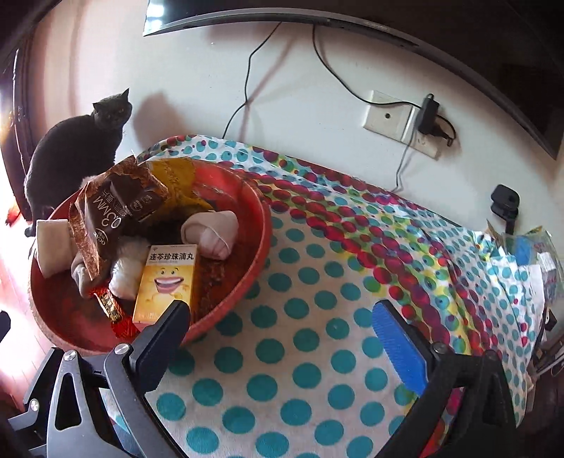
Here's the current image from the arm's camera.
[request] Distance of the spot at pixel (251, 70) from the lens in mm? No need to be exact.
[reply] I'd say 360 millimeters.
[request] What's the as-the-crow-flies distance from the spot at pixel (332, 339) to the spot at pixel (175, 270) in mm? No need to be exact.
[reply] Around 158 millimeters, point to point.
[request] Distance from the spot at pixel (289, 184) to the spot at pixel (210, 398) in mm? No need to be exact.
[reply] Around 341 millimeters.
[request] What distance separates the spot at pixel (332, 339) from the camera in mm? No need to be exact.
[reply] The camera is 185 millimeters from the spot at pixel (332, 339).
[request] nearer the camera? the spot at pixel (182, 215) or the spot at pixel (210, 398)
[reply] The spot at pixel (210, 398), by the look of it.
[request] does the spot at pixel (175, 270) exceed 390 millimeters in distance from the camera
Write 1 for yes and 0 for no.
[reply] 0
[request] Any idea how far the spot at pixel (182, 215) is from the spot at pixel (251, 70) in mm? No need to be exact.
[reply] Just about 359 millimeters.
